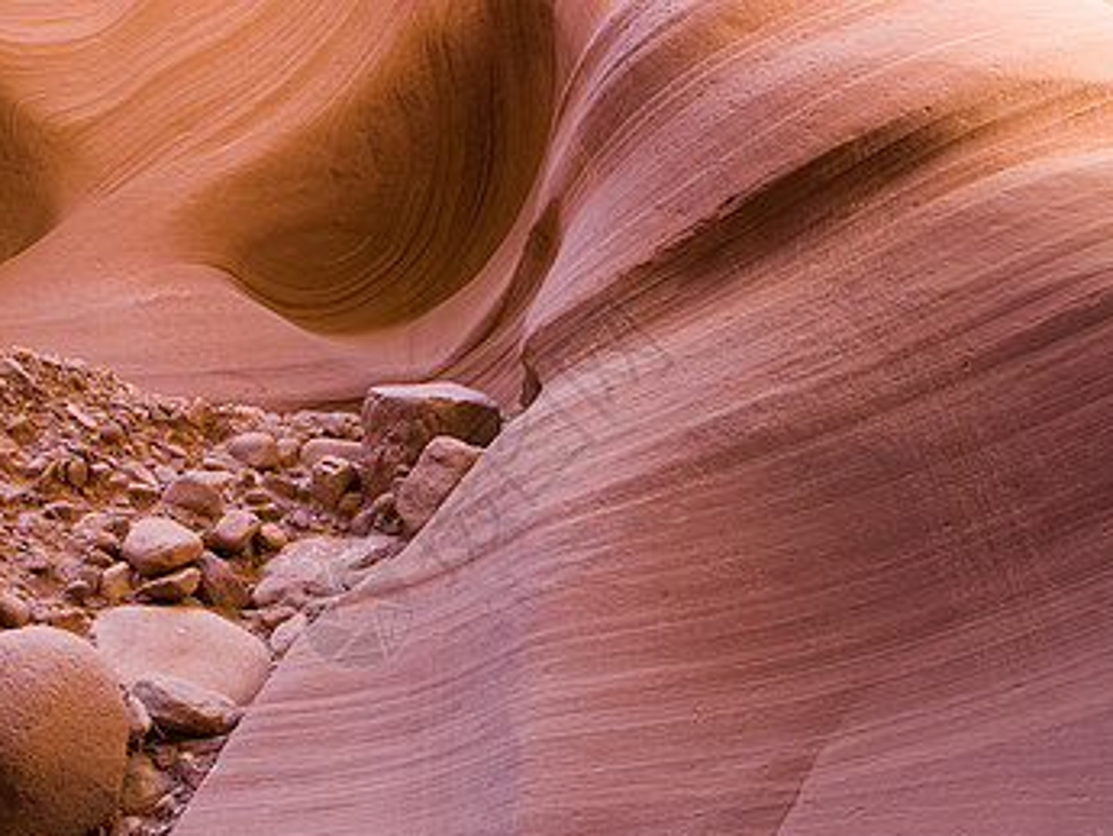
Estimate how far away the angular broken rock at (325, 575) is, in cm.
183.3
